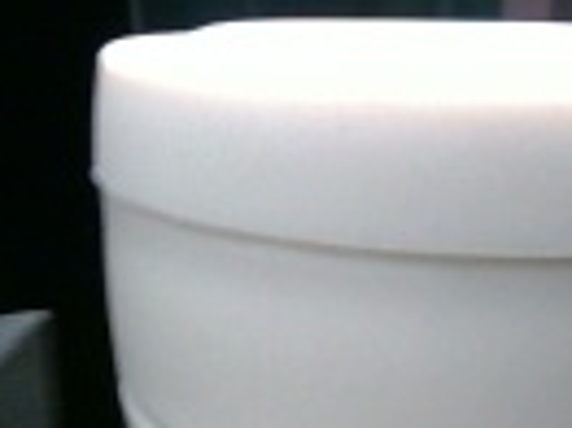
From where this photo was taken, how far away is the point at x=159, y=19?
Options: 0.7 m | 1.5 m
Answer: 1.5 m
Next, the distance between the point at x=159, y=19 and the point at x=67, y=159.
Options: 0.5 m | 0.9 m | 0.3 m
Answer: 0.3 m
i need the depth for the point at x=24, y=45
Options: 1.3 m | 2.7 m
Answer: 1.3 m
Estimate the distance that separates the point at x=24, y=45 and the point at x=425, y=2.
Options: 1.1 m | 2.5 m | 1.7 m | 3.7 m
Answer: 1.1 m
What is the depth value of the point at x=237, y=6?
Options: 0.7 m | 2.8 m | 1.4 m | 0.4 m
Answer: 1.4 m
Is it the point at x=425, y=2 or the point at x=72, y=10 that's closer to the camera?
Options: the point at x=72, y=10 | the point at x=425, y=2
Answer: the point at x=72, y=10
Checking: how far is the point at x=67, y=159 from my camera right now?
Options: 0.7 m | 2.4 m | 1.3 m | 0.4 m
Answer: 1.3 m
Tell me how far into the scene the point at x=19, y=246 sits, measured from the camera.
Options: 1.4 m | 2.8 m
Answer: 1.4 m
